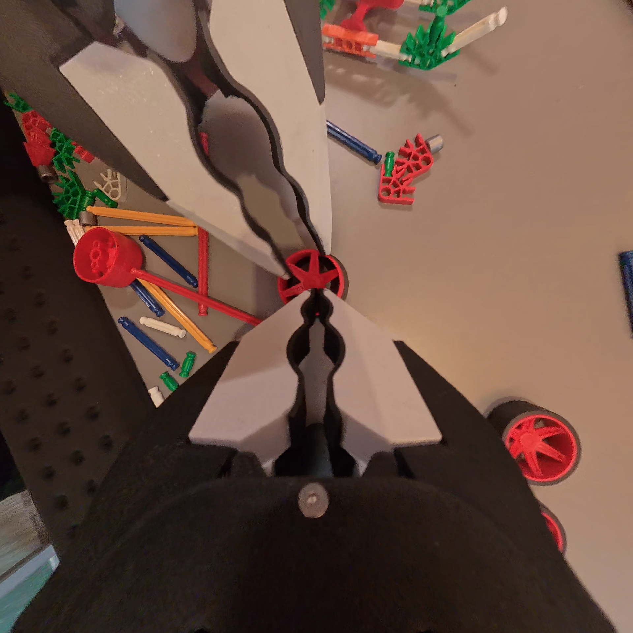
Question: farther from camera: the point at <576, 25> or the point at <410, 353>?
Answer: Probably the point at <576, 25>.

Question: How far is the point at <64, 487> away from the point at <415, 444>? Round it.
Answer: That's roughly 9 inches.

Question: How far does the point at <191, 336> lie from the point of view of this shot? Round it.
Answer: It's 8 inches away.

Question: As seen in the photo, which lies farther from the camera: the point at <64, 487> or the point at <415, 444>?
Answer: Looks like the point at <64, 487>.

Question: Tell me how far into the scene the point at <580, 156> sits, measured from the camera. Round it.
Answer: I'd say 7 inches.

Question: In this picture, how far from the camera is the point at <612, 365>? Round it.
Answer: Depth: 7 inches.

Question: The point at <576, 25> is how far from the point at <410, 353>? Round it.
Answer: About 10 inches apart.

